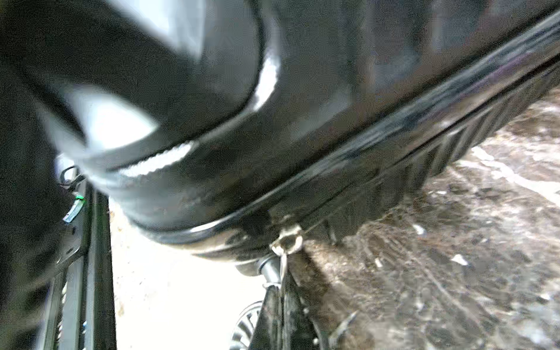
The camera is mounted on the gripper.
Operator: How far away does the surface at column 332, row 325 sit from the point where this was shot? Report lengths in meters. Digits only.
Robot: 0.136
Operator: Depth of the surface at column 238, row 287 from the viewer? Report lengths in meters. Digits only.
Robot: 0.170
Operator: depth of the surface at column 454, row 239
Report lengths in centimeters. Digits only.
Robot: 14.3
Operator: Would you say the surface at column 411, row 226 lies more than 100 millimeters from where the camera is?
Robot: yes
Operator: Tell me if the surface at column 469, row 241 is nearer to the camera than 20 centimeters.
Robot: yes
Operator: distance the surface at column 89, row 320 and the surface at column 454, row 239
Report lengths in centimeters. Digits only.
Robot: 34.7
